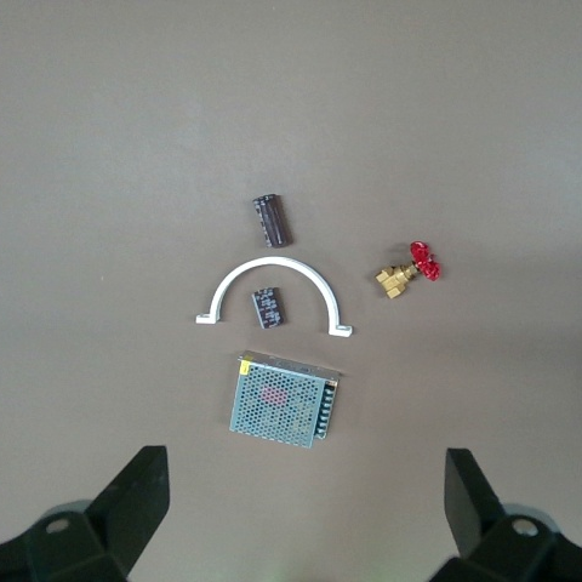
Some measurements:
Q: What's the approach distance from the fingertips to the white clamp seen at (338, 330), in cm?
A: 43cm
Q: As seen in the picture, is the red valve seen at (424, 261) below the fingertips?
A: No
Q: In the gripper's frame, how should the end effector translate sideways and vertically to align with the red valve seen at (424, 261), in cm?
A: Right by 11cm / up by 7cm
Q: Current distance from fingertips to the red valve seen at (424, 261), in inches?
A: 16in
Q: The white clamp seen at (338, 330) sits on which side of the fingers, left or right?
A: Right
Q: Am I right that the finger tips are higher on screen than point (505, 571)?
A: Yes
